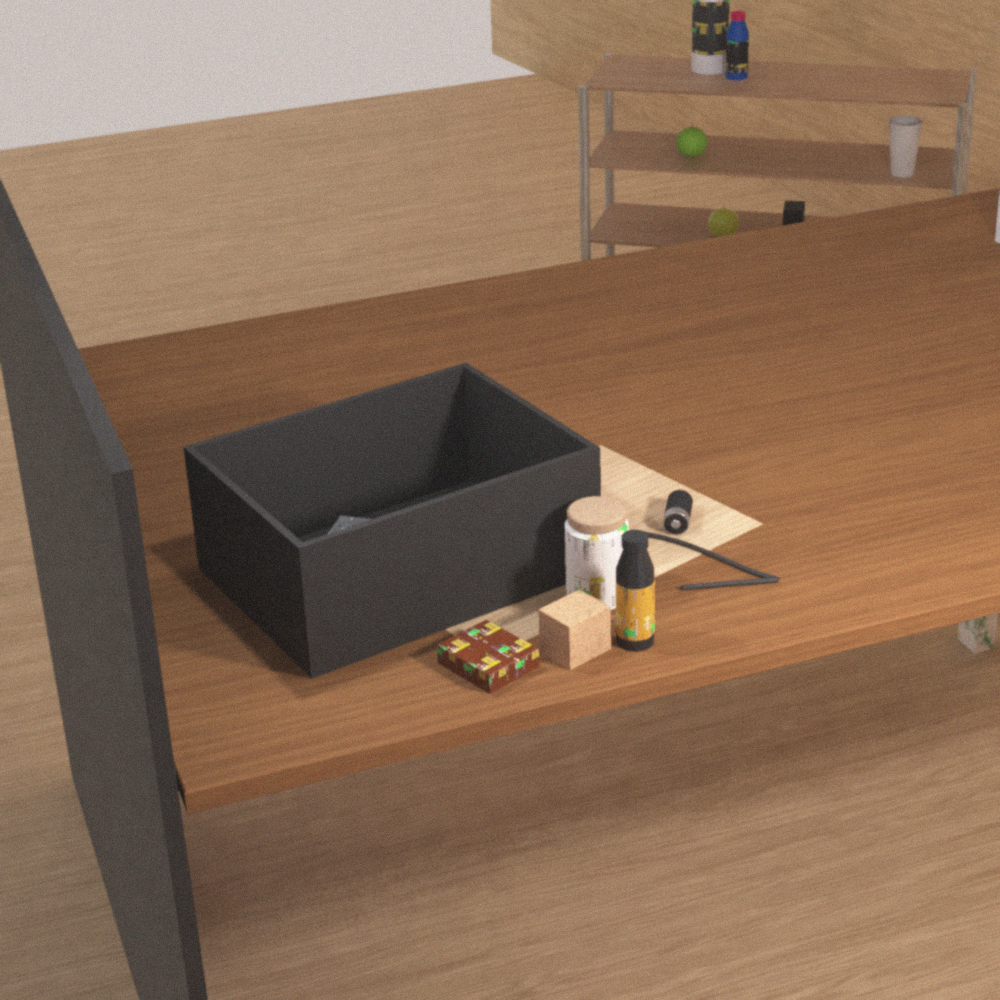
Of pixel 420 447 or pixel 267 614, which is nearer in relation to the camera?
pixel 267 614

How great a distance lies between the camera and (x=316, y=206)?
5857 millimetres

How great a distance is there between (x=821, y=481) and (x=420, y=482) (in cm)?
52.7

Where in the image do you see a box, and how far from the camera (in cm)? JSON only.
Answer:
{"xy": [575, 629], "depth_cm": 216.3}

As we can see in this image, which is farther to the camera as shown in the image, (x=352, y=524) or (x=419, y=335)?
(x=419, y=335)

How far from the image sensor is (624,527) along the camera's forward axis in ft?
7.388

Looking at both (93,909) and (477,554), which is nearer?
(477,554)

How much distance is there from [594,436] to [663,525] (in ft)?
0.950

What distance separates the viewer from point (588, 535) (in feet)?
7.335

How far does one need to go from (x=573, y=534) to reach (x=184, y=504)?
591 millimetres

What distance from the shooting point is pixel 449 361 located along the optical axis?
9.592 ft

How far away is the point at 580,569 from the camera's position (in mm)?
2258

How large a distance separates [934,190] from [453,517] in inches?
133.21

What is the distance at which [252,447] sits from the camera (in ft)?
7.779

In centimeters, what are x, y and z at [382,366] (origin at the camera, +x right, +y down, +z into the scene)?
(-17.7, -20.1, 291.6)

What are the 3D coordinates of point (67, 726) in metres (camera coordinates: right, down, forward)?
(-0.716, 0.375, 3.212)

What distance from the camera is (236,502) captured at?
2.227 m

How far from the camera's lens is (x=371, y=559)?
7.102 feet
